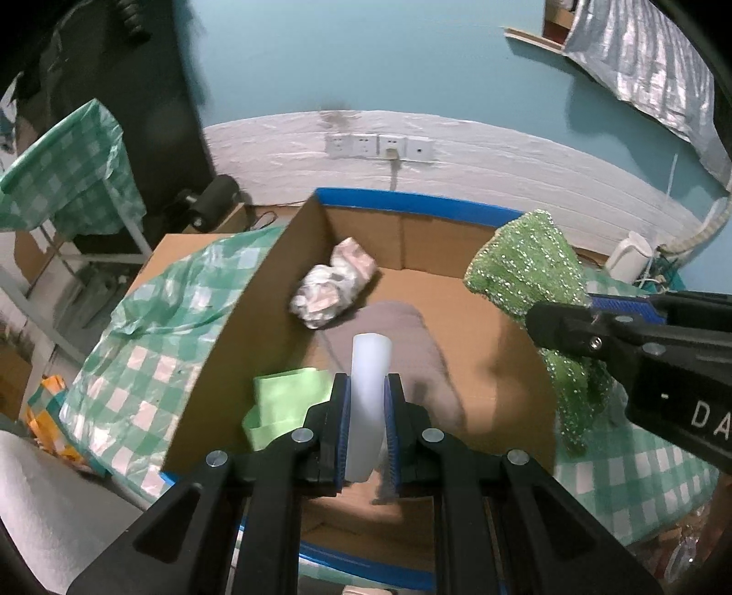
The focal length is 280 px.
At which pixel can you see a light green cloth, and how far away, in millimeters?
(283, 402), 232 millimeters

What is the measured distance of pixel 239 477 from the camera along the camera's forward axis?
2.51 inches

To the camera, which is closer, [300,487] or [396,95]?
[300,487]

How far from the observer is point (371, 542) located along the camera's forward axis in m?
0.175

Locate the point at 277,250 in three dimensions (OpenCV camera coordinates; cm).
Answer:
(-7.8, -5.3, 24.2)

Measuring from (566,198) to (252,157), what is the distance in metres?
1.120

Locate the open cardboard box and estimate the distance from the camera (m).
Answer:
(256, 293), 0.222 m

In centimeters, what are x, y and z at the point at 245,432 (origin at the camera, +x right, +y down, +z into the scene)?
(-10.4, 10.8, 21.4)

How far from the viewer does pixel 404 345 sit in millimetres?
248

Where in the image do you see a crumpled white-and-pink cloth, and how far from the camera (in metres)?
[333,288], 0.269 metres

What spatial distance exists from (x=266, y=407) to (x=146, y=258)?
0.662m

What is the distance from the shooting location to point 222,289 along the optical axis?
35.9 cm

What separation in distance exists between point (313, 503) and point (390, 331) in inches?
6.92

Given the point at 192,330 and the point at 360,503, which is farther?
the point at 192,330

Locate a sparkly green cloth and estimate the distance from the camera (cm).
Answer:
(531,270), 10.4 cm

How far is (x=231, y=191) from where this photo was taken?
898 millimetres

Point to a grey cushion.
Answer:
(412, 339)

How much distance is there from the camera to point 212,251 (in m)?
0.375

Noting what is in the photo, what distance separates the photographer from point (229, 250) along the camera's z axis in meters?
0.381

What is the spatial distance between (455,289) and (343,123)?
0.698m

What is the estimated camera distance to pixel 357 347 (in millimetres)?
127

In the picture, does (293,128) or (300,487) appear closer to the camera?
(300,487)
